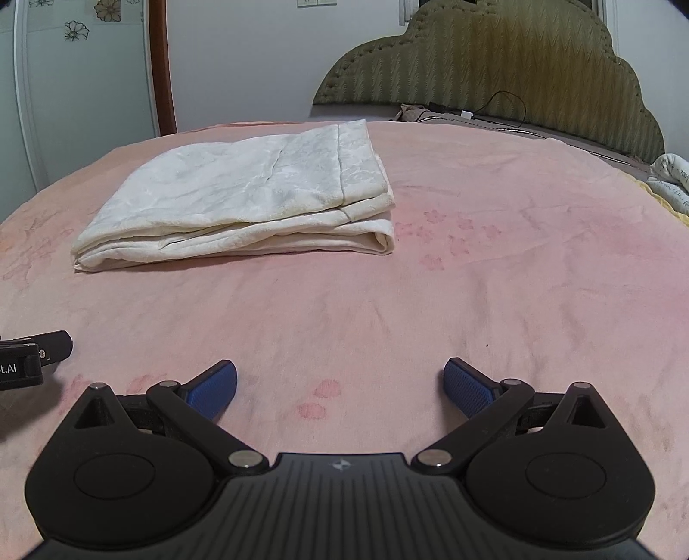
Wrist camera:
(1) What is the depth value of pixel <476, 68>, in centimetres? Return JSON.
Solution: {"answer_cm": 105.3}
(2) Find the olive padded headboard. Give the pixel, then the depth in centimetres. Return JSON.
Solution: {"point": [495, 64], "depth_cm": 101.8}
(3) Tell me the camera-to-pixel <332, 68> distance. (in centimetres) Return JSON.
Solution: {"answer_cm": 114.7}
